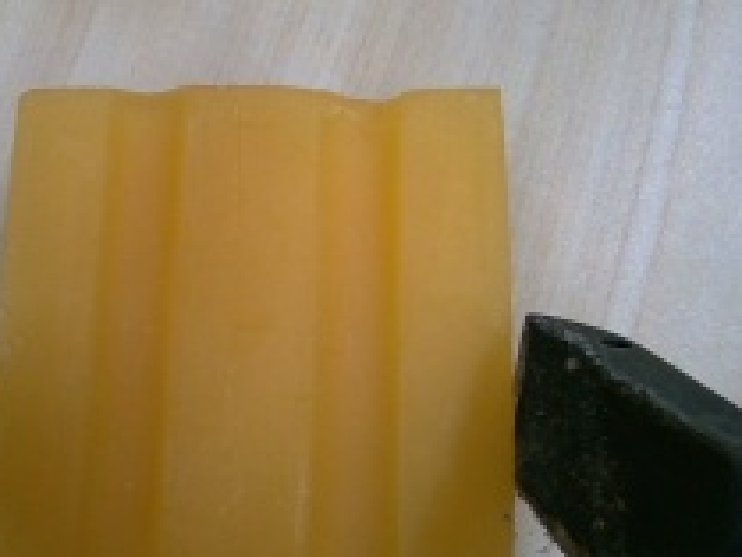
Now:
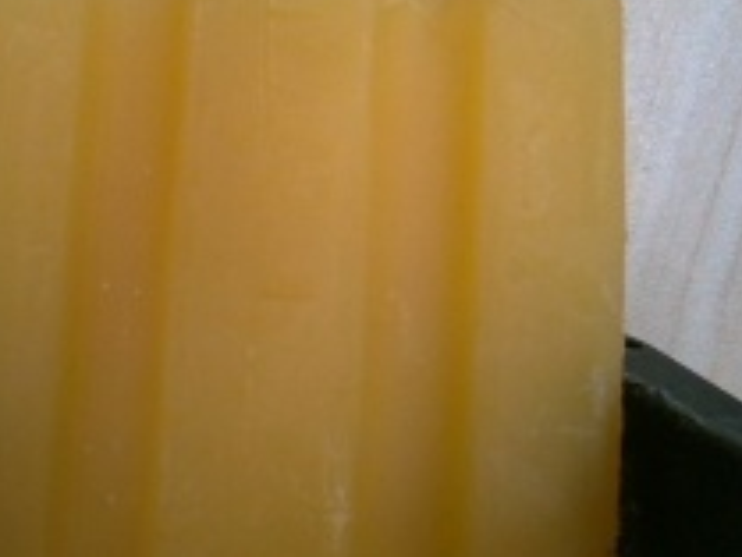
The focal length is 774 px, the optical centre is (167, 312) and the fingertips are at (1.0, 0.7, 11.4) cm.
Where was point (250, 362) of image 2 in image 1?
[229, 378]
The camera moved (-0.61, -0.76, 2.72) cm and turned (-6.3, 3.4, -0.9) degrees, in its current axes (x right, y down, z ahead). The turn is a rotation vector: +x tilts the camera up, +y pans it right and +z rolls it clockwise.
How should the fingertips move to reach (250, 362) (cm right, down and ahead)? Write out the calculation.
In image 1: (229, 378)
Lens distortion: small
With the camera's turn undone = (229, 378) rotated by (6.3, -3.4, 0.9) degrees = (182, 293)
Disparity in y = 293 - 362 = -69 px
Pixels from centre = 293 - 312 = -19 px
Depth = (focal length * move down - pixels from centre * move ahead) / disparity = (774 * (-0.76) - (-19) * 2.72) / (-69) = (-588.24 - (-51.68)) / (-69) = -536.56 / (-69) = 7.8 cm
Right of the camera = (x - centre x) * depth / focal length = (250 - 167) * 7.8 / 774 = 0.8 cm
Down from the camera = (y - centre y) * depth / focal length = (362 - 312) * 7.8 / 774 = 0.5 cm
Offset = (right, down, depth) - fingertips = (0.8, 0.5, 7.8) - (1.0, 0.7, 11.4) = (-0.2, -0.2, -3.6) cm
Is that point where the fingertips would close? maybe
